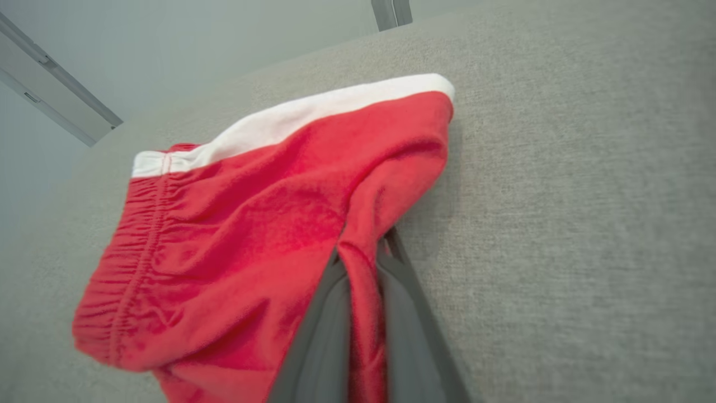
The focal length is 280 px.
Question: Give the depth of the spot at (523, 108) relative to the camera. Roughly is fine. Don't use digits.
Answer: Fifteen centimetres

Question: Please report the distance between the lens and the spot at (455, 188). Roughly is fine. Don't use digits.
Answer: Thirteen centimetres

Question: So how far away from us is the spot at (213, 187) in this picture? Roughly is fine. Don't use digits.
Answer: Fourteen centimetres

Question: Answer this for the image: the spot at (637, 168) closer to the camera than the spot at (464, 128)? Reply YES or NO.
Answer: YES

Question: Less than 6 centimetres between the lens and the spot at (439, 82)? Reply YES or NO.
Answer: NO

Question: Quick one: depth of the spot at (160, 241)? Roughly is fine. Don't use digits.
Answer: Thirteen centimetres

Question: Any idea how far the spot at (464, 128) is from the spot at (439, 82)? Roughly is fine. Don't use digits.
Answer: Three centimetres

